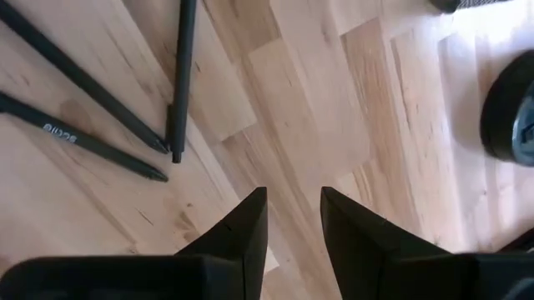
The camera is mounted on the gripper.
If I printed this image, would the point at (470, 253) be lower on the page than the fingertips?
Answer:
yes
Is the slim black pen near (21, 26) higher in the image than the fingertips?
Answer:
yes
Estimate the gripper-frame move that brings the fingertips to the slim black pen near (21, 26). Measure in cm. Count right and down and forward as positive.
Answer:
[-15, -7, +7]
